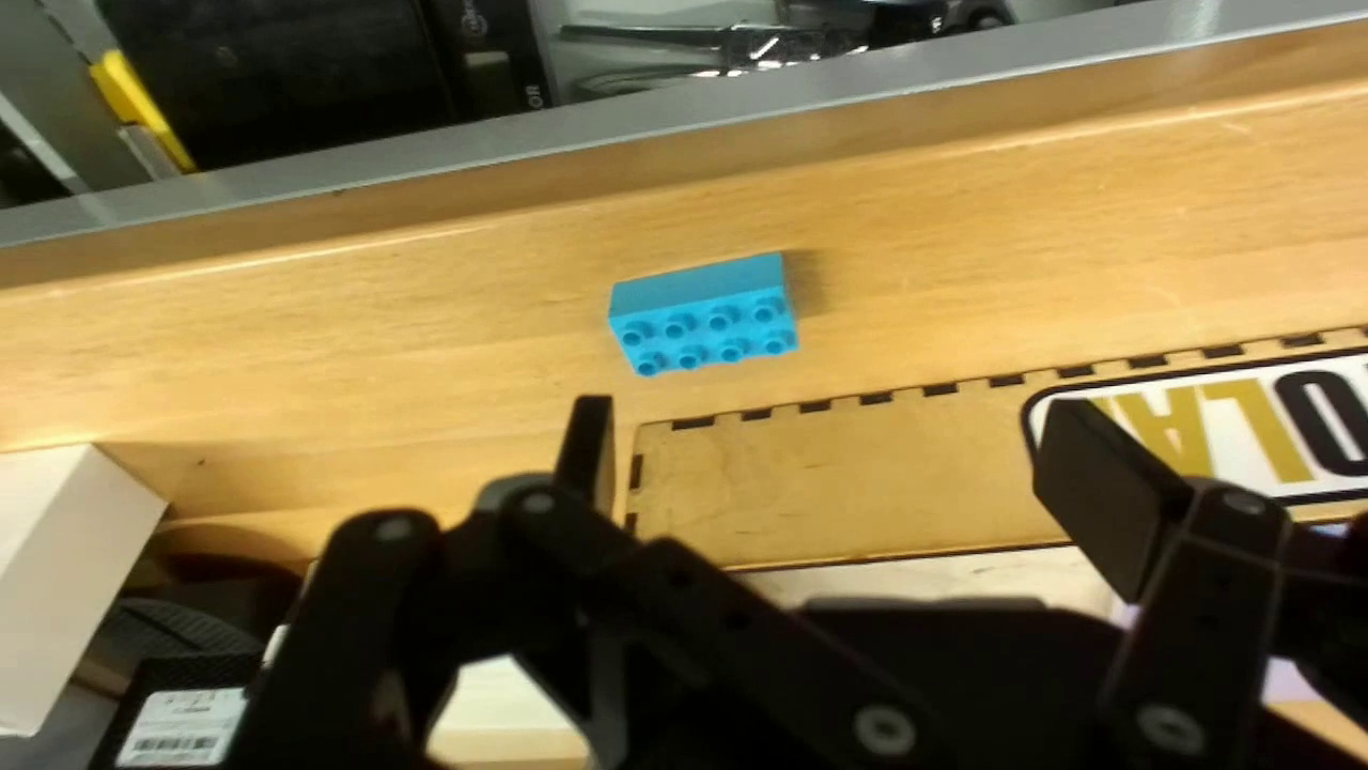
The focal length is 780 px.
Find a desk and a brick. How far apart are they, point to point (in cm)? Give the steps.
Desk: at (353, 342), depth: about 33.9 cm
Brick: at (703, 314), depth: about 28.6 cm
Gap across the image: about 15.0 cm
Depth gap = 33.9 - 28.6 = 5.3 cm
Straight-line distance = sqrt(gap across the image^2 + depth gap^2) = sqrt(15.0^2 + 5.3^2) = 15.9 cm
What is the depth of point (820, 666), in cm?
7.3
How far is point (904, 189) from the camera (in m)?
0.266
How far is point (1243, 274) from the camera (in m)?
0.288
